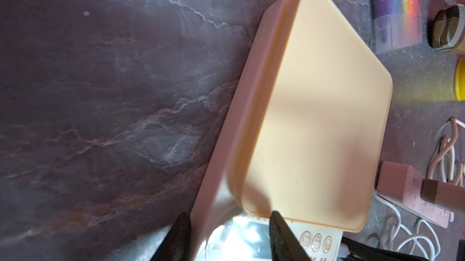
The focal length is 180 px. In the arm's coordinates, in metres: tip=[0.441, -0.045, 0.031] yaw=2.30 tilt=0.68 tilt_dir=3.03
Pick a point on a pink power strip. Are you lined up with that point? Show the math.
Pink power strip: at (400, 179)
Spot straight below the gripper: (230, 220)
Error right in the picture ≈ 0.234 m
Error up in the picture ≈ -0.022 m (as if seen from straight overhead; perspective puts the point's pixel above the landing spot)
Picture right, in the arm's axes = (cos(yaw), sin(yaw)) = (cos(2.30), sin(2.30)) = (-0.666, 0.746)
Picture up, in the arm's axes = (-sin(yaw), cos(yaw)) = (-0.746, -0.666)
Move = error right * picture right + error up * picture up = 0.234 * (-0.666, 0.746) + (-0.022) * (-0.746, -0.666) = (-0.139, 0.189) m
New position = tip + move = (0.441, -0.045) + (-0.139, 0.189) = (0.302, 0.144) m
Length of the move = sqrt((-0.139)^2 + 0.189^2) = 0.235 m
Lined up (within 0.02 m)? 0.235 >= 0.02, so no
